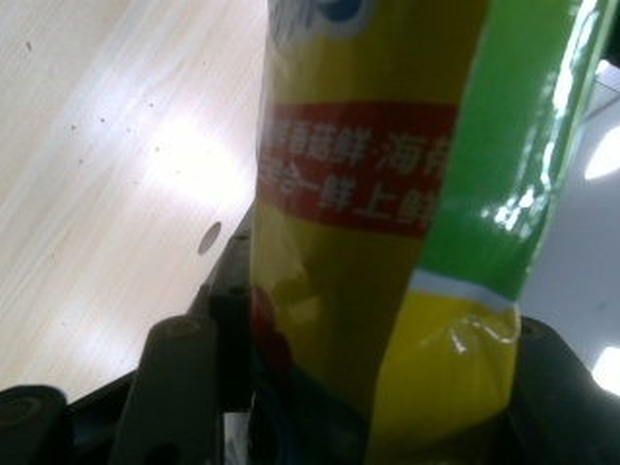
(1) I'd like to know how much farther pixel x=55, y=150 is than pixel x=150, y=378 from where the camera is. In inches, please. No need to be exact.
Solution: 6 inches
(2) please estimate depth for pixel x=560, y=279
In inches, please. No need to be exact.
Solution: 107 inches
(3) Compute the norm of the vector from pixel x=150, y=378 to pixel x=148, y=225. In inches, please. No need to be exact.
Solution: 13 inches
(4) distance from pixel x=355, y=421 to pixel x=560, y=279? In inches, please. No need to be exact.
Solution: 122 inches
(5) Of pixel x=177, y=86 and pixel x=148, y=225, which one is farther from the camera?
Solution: Pixel x=148, y=225
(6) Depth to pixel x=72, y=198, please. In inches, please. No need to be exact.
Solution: 10 inches
